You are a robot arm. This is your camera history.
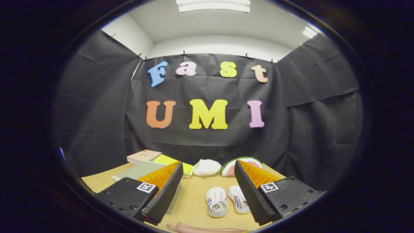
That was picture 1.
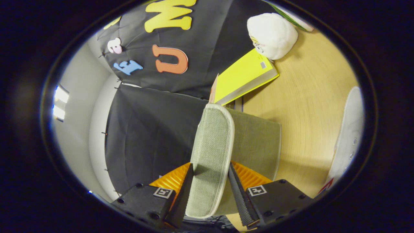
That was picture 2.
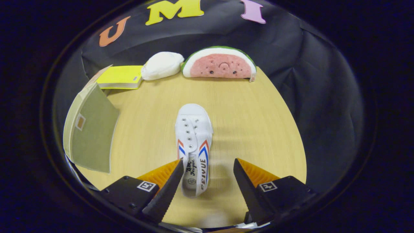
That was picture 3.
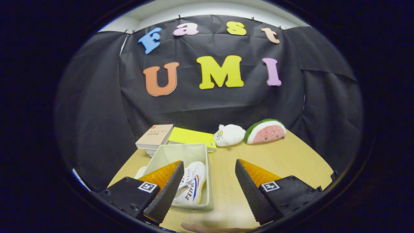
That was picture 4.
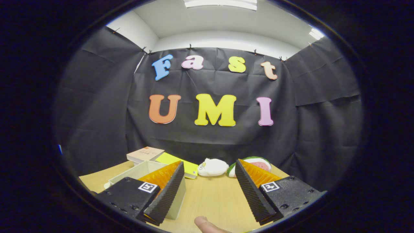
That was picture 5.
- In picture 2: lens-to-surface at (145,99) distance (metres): 0.895
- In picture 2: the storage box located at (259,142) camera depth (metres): 0.168
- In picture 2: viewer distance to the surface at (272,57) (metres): 0.197
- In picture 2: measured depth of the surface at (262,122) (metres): 0.179
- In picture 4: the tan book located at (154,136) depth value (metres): 0.502
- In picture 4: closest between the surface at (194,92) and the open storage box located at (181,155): open storage box located at (181,155)
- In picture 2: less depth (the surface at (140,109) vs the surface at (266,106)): surface at (266,106)
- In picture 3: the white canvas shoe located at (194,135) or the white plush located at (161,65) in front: white canvas shoe
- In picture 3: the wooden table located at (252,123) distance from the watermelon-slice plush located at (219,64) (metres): 0.252
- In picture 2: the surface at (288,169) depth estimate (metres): 0.138
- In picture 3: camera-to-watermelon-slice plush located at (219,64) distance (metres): 0.317
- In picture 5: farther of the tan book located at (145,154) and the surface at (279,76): surface at (279,76)
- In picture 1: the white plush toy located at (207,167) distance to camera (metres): 0.580
